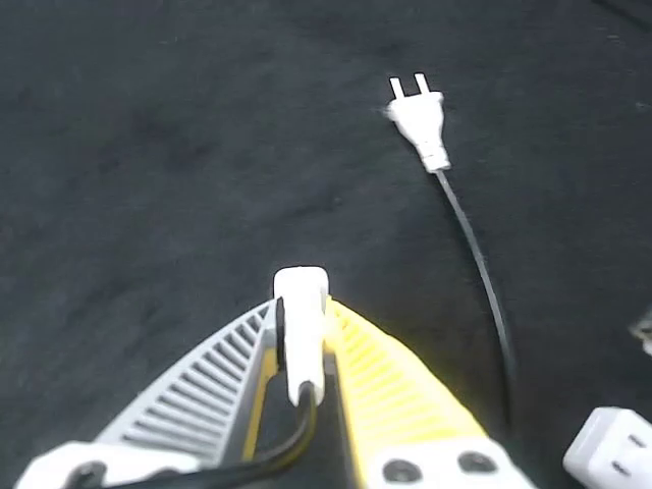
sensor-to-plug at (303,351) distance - 12cm
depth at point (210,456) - 8cm
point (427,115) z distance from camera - 22cm
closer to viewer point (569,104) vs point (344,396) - Point (344,396)
